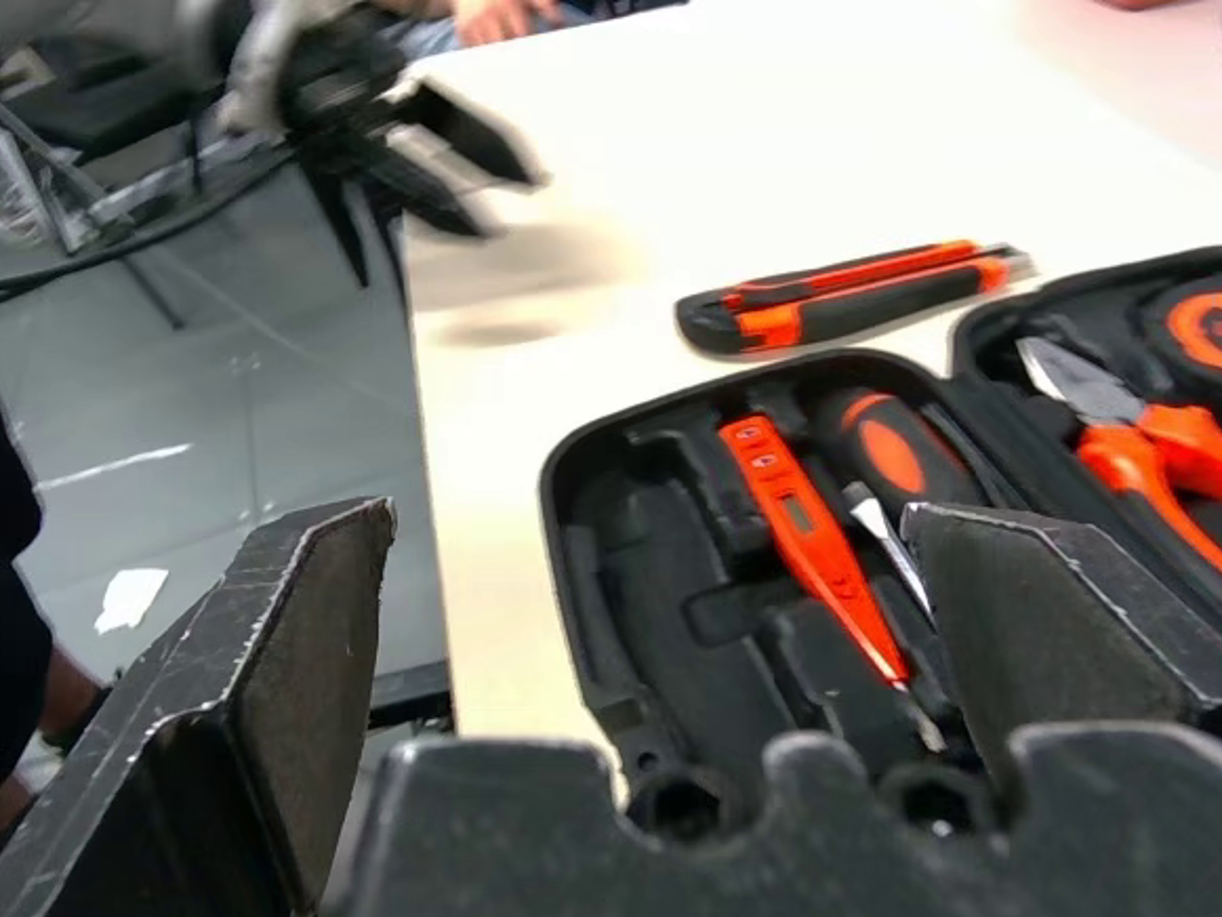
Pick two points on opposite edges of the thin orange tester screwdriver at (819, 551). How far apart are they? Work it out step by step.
Physical size ≈ 2.0 cm
Endpoints: (789, 567), (847, 538)
Apparent size = √((847 − 789)² + (567 − 538)²) = 65 px
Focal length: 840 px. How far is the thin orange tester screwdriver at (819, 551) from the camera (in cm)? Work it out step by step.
Distance from the camera = focal length × physical size ÷ apparent size = 840 × 2.0 ÷ 65 = 25.8 cm
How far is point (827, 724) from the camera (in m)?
0.206
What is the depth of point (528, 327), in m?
0.371
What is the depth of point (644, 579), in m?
0.262
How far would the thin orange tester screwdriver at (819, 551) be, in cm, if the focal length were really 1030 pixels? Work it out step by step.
Distance from the camera = focal length × physical size ÷ apparent size = 1030 × 2.0 ÷ 65 = 31.7 cm
